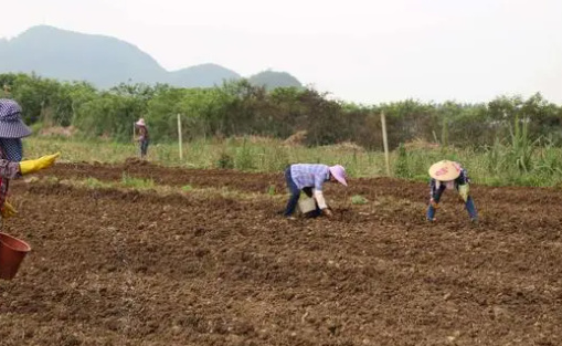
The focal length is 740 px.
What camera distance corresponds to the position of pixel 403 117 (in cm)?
2315

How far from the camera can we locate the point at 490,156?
13136 mm

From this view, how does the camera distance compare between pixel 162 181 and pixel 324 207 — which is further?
pixel 162 181

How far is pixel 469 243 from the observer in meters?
7.16

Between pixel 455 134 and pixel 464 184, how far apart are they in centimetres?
1303

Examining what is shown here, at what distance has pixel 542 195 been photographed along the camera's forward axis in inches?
426

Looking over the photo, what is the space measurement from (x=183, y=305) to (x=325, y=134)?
18.4m

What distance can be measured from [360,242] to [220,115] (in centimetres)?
1862

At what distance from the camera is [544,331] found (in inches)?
192

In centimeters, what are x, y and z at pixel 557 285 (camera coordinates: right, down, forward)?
(214, 87, 587)

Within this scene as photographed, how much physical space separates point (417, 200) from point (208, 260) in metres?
4.32

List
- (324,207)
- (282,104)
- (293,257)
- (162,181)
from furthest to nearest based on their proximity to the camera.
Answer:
(282,104), (162,181), (324,207), (293,257)

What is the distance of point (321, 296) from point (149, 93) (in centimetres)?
2594

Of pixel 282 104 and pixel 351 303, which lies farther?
pixel 282 104

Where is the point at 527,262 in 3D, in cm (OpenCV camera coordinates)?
(215, 78, 658)

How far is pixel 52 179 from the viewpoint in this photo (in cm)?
1175

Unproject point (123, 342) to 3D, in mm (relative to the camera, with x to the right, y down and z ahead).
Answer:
(-940, 1006, 4425)

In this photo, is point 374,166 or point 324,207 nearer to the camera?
point 324,207

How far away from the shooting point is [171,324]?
4807 mm

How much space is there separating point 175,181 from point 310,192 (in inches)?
178

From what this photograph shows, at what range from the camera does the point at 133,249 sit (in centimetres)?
676

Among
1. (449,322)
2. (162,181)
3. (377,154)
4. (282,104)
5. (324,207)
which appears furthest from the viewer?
(282,104)

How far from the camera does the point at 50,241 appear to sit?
7137mm
